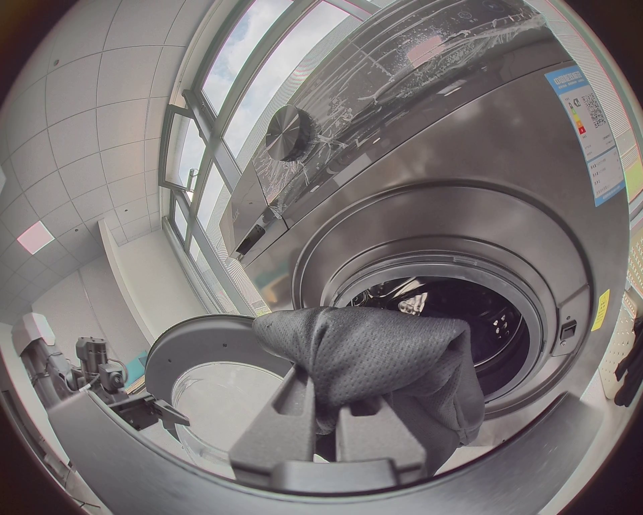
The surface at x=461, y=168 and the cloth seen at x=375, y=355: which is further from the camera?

surface at x=461, y=168

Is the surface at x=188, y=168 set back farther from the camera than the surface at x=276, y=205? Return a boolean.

True

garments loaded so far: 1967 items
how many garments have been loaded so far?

1967 items have been loaded so far.

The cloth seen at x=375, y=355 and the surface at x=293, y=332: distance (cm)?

4.0

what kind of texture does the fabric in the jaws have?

it's covered in small dimples, like a perforated mesh.

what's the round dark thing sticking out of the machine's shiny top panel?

that's a control knob.

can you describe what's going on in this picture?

a gripper is holding a dark grey cloth in front of an open front-loading washing machine. the room has a tiled ceiling and tall windows showing a cloudy sky. part of another robot arm or gripper can be seen off to the left.

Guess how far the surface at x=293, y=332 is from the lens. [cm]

8.1

